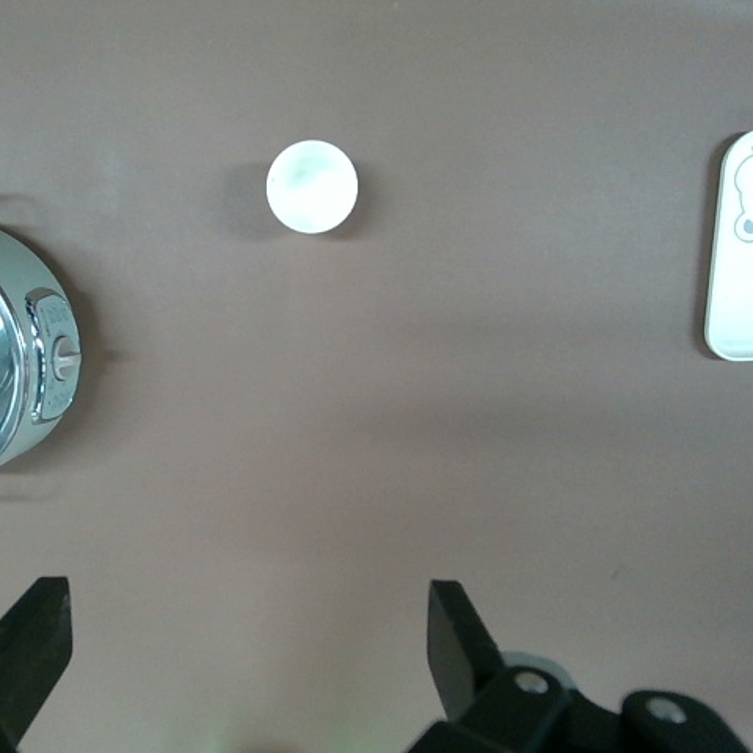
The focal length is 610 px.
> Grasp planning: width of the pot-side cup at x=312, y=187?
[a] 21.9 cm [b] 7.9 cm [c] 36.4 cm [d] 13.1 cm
b
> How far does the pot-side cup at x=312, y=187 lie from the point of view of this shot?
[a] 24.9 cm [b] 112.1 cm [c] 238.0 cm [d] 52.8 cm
d
